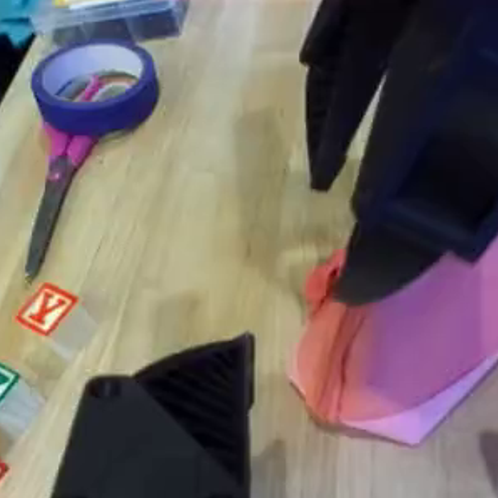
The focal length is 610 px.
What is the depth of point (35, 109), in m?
0.52
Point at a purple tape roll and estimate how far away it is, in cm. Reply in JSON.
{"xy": [112, 114], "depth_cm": 45.9}
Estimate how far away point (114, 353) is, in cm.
36.4
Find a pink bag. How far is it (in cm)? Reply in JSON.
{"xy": [398, 355], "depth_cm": 26.7}
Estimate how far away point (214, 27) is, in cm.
53.7
